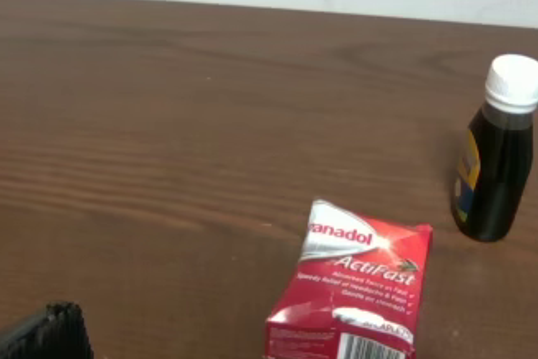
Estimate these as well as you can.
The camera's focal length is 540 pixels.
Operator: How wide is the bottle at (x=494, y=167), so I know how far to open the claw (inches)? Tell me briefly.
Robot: The width of the bottle at (x=494, y=167) is 1.4 in.
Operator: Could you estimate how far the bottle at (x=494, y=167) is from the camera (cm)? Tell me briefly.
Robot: The distance from the camera to the bottle at (x=494, y=167) is 29.3 cm.
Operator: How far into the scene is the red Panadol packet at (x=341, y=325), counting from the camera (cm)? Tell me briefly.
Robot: In camera coordinates, the red Panadol packet at (x=341, y=325) has a depth of 24.1 cm.
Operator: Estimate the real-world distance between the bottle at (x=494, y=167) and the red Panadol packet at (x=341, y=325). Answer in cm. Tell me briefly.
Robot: Between the bottle at (x=494, y=167) and the red Panadol packet at (x=341, y=325), the distance is 12.1 cm.
